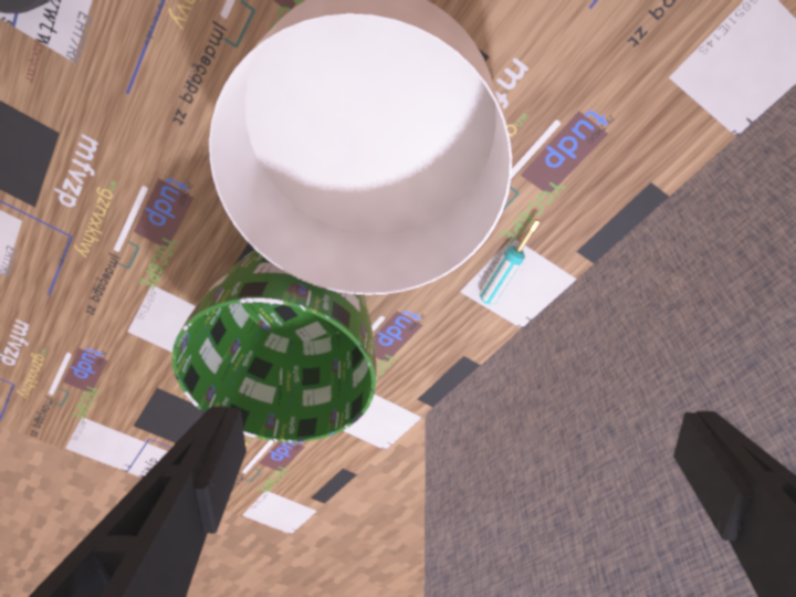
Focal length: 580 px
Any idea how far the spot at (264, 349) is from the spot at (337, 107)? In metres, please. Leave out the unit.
0.267
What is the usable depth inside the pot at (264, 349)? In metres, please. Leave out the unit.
0.114
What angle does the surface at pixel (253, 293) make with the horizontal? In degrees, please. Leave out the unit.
90
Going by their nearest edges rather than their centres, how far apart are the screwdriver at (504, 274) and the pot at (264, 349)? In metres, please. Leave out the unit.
0.110
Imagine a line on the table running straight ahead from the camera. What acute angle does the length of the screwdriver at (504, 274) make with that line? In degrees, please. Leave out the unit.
19
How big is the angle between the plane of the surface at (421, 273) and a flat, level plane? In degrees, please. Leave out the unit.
89
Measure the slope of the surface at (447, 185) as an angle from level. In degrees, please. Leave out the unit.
0
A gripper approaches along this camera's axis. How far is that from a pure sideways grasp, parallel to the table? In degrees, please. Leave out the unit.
52
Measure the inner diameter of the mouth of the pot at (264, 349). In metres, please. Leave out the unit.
0.167
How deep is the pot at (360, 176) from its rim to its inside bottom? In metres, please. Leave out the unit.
0.088
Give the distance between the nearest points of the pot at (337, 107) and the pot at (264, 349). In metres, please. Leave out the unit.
0.006
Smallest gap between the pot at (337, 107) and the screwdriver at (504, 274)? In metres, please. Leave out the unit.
0.063
